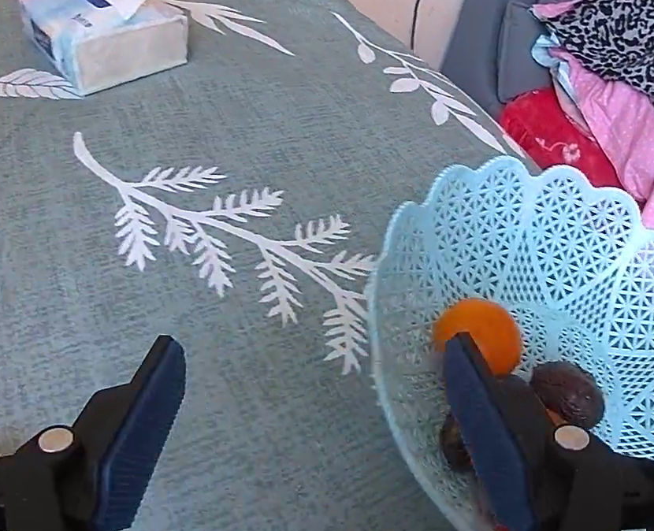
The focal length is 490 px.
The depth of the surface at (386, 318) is 18.4 cm.
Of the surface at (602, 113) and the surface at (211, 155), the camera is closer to the surface at (211, 155).
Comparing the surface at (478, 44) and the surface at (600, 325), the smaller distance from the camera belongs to the surface at (600, 325).
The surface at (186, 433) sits 17.6 cm from the camera.
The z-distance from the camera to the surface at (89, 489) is 6.7 cm.
